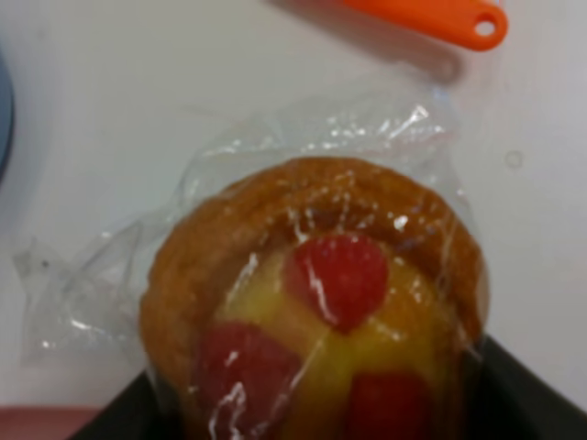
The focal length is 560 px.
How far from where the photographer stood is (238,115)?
17.7 centimetres

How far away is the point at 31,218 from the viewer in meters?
0.19

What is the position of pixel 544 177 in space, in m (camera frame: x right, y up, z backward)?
(0.071, 0.011, -0.159)

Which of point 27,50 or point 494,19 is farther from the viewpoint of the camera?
point 27,50

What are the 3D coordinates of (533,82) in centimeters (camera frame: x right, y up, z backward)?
(6.9, 3.9, -16.2)

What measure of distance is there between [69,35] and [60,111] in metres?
0.03

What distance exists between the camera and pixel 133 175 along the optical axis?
0.596 feet

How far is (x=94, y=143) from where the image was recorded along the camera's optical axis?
0.18 m

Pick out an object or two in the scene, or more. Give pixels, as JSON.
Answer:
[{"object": "round golden-brown pastry", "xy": [316, 303]}]

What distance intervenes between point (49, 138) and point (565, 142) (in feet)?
0.53

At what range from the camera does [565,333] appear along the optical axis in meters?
0.15

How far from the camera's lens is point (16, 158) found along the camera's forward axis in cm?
19.2

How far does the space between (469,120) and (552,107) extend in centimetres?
2.3

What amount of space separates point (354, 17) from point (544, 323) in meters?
0.10

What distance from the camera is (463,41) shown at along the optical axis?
0.15 meters

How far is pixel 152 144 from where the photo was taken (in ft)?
0.59
